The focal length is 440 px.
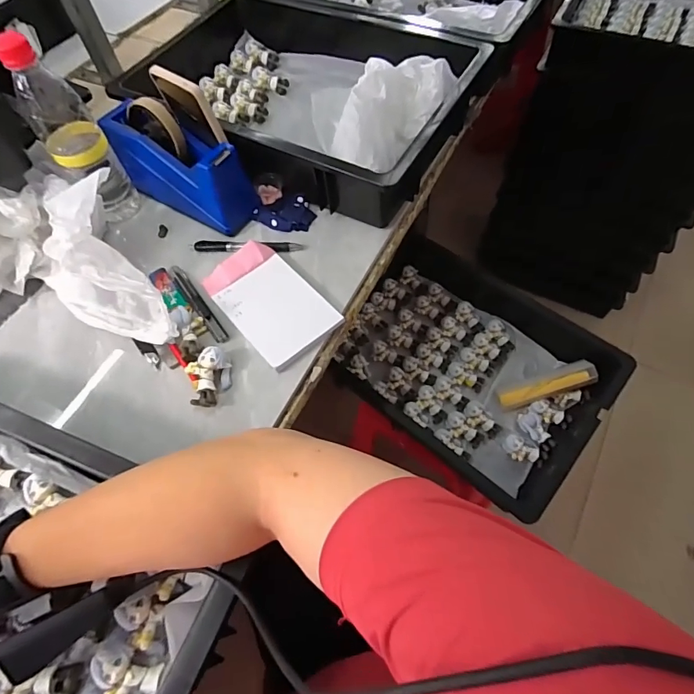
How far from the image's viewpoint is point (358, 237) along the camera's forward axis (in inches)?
21.71

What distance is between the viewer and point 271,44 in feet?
2.388

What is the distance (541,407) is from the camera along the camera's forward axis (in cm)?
66.4

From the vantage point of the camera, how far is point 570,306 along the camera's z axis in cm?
116.2

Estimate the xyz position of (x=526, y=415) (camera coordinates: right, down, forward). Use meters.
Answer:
(0.274, 0.105, 0.664)

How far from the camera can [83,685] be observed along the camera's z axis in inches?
12.58

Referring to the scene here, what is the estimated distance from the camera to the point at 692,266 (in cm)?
135.9

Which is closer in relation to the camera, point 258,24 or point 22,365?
point 22,365

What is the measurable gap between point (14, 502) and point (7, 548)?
0.163 meters

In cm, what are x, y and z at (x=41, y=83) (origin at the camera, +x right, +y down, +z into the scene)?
(-31.2, -26.9, 44.4)

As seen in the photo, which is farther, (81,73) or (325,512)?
(81,73)

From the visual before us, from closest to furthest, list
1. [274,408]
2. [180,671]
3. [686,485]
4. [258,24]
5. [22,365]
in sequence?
[180,671], [274,408], [22,365], [258,24], [686,485]

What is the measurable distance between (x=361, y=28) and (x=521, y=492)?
774 millimetres

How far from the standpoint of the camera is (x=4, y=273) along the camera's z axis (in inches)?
20.26

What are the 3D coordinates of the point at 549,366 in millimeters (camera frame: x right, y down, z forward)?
(325, 31, 698)

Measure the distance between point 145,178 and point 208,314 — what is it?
0.225 metres

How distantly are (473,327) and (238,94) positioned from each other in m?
0.527

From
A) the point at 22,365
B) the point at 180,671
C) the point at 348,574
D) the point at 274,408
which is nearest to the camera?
the point at 348,574

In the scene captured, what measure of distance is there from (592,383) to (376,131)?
456 millimetres

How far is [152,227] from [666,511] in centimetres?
108.9

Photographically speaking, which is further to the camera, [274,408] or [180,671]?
[274,408]

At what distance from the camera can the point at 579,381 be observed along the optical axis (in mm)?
630

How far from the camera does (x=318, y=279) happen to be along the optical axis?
0.518 metres
